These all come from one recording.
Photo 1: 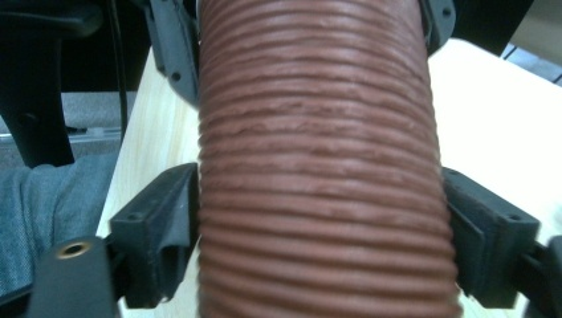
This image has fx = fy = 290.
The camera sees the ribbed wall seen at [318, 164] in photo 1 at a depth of 5 centimeters.
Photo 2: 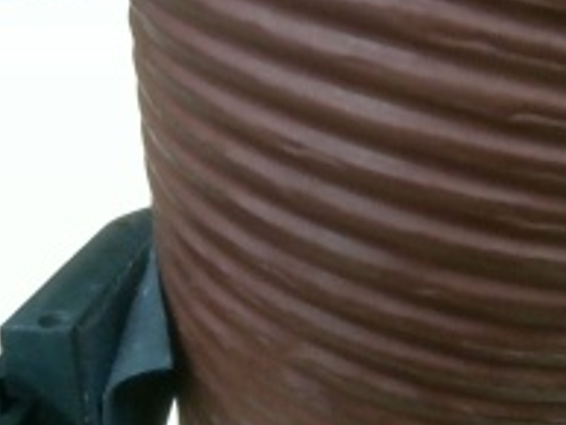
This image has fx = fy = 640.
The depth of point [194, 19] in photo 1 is 10 centimeters.
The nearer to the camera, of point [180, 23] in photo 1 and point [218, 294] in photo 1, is point [218, 294] in photo 1.
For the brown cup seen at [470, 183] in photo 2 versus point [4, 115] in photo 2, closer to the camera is the brown cup seen at [470, 183] in photo 2.
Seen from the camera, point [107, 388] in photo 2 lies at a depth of 6 centimeters.
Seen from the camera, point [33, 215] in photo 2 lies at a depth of 29 centimeters.
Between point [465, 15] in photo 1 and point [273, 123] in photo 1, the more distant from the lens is point [465, 15] in photo 1.
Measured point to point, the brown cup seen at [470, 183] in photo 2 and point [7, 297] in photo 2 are 23 centimeters apart.
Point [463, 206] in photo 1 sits 7 centimeters from the camera.
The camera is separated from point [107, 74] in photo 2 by 42 centimeters.
